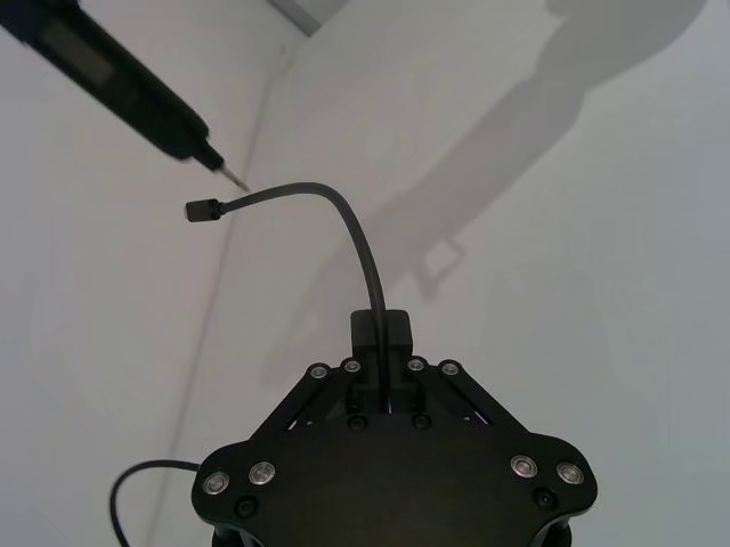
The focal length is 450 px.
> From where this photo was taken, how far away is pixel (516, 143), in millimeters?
It's 346 millimeters away.
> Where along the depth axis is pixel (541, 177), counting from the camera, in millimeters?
It's about 315 millimeters away.
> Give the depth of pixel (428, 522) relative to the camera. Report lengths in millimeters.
It's 93 millimeters away.
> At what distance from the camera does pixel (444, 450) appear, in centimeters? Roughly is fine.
Its depth is about 11 centimeters.
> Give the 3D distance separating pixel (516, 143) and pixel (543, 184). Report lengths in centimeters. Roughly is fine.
5 centimeters or so.
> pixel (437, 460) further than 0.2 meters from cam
No
